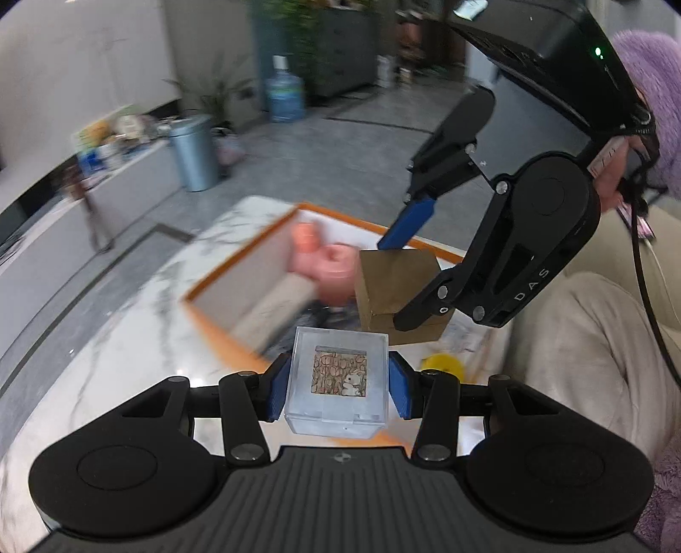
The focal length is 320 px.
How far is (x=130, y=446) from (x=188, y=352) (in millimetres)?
387

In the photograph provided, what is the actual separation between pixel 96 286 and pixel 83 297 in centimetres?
8.5

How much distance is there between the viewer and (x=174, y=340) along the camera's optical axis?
1.352ft

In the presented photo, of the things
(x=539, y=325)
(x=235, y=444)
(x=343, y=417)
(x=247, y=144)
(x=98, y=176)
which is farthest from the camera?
(x=247, y=144)

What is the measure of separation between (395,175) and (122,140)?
1523 millimetres

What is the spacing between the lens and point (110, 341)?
1.343ft

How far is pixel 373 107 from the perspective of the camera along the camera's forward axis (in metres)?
2.368

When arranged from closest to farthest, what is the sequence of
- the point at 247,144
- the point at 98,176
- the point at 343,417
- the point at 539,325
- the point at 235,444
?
the point at 235,444 → the point at 343,417 → the point at 539,325 → the point at 98,176 → the point at 247,144

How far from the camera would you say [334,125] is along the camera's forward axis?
2.066 m

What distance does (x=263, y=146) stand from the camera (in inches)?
73.90

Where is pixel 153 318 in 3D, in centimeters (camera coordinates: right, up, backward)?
(-29.7, -4.7, -43.6)

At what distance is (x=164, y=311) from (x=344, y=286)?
29.3cm

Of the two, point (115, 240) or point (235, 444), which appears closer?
point (235, 444)

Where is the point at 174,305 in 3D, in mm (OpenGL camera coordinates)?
(-264, -25, -451)

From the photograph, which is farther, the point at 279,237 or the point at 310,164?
the point at 310,164

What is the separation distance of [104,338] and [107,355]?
3.9 cm

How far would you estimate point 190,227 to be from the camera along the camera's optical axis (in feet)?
4.260

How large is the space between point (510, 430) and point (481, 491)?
2.2 centimetres

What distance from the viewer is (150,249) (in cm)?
122.0

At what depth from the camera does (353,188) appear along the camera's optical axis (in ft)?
4.558

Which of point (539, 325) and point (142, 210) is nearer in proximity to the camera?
point (539, 325)

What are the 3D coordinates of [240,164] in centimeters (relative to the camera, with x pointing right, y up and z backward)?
(-60.7, 74.7, -172.1)

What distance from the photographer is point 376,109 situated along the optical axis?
2317 mm
